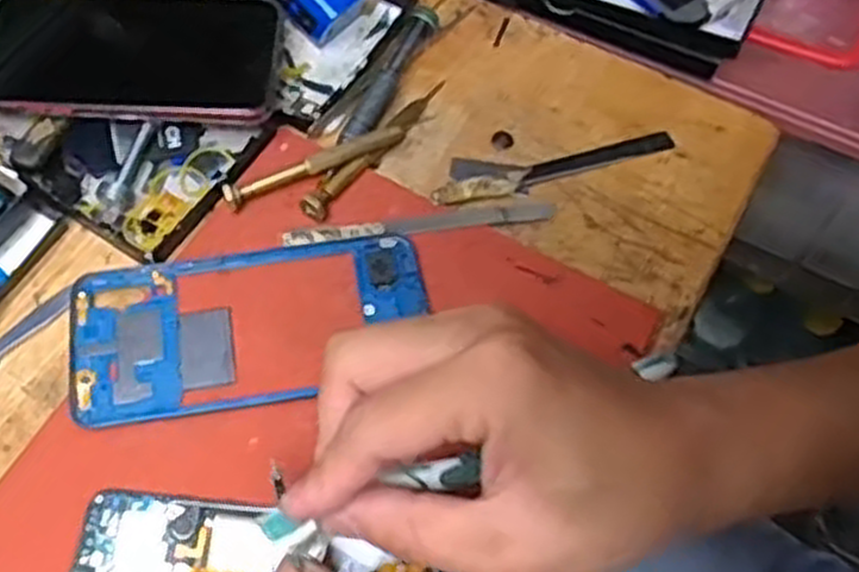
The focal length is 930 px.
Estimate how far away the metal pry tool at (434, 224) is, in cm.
45.2
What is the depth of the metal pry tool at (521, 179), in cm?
46.7
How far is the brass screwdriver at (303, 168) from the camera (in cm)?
45.6
